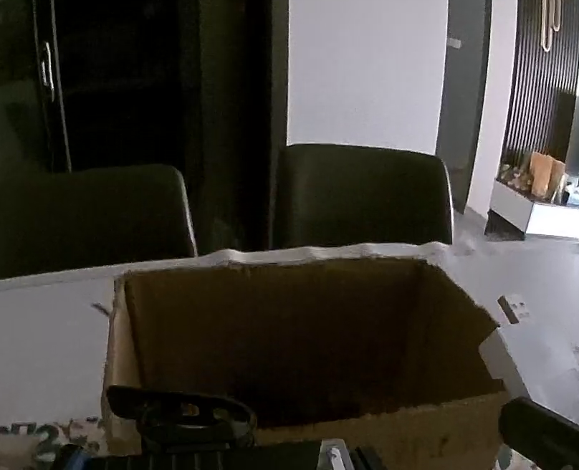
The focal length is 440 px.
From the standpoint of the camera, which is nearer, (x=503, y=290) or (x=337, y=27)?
(x=503, y=290)

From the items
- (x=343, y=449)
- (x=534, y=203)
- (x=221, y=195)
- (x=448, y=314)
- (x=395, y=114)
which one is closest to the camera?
(x=343, y=449)

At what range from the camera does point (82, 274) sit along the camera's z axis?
1.863 feet

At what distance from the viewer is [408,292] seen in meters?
0.336

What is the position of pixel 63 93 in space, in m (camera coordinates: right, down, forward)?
(-0.719, -0.516, 1.295)

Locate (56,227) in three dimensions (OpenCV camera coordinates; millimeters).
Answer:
(-351, -25, 610)

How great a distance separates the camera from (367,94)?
4.814 feet

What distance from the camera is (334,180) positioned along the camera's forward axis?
85.7cm

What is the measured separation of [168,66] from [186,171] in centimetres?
40.4

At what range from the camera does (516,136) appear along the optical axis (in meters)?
2.610

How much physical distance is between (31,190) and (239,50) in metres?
1.087

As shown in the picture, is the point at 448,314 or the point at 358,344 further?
the point at 358,344

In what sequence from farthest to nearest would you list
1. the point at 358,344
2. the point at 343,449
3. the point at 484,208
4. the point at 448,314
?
the point at 484,208
the point at 358,344
the point at 448,314
the point at 343,449

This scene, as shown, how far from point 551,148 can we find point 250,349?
315.5 cm

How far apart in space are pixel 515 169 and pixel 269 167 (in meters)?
1.874

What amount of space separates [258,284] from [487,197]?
292.3 cm

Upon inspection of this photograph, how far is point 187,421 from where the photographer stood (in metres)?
0.116

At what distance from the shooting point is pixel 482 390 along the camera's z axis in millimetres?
260

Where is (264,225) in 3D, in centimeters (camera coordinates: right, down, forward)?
(-9.0, -3.5, 158.9)

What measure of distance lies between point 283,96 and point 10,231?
0.987 m

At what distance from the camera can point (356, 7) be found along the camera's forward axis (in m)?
1.327

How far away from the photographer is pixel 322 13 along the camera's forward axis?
1.306 m

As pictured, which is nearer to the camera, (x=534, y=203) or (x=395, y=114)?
(x=395, y=114)
